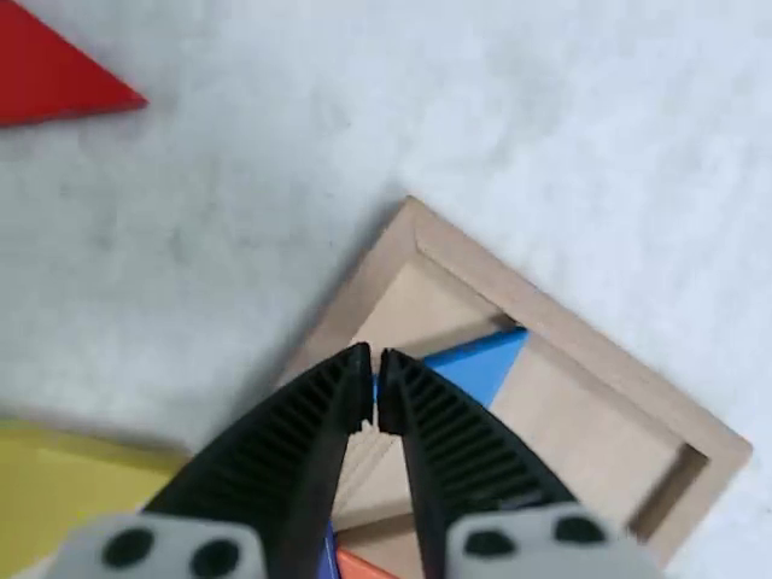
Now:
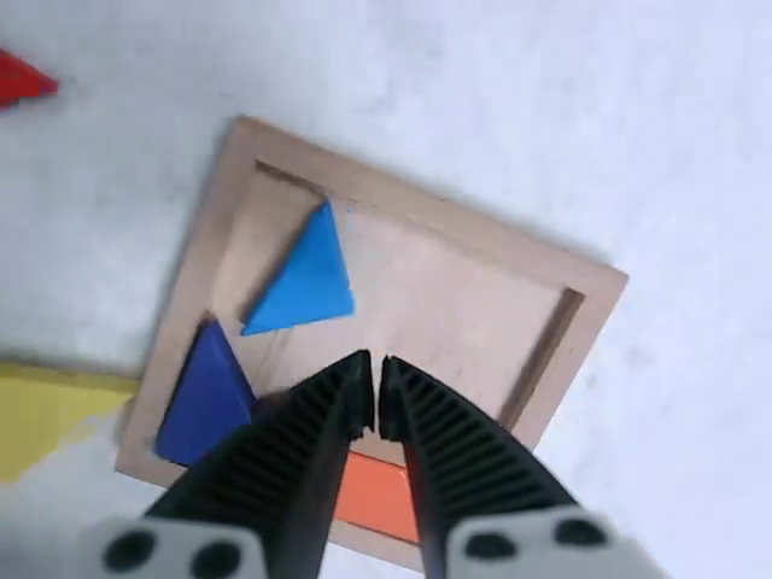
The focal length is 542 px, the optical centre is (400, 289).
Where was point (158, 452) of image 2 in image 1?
hidden
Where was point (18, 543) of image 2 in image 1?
out of view
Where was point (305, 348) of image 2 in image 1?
hidden
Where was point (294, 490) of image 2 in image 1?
on the gripper
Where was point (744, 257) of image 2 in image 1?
out of view
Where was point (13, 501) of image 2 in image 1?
out of view
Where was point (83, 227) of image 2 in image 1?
[149, 267]
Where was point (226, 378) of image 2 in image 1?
hidden
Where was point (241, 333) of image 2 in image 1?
hidden
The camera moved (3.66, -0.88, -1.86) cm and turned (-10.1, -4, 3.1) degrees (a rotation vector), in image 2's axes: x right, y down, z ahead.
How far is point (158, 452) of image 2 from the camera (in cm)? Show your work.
In image 1: hidden, so can't triangulate
Depth: about 17.0 cm
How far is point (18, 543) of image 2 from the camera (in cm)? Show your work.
In image 1: out of view, so can't triangulate
Depth: about 18.6 cm
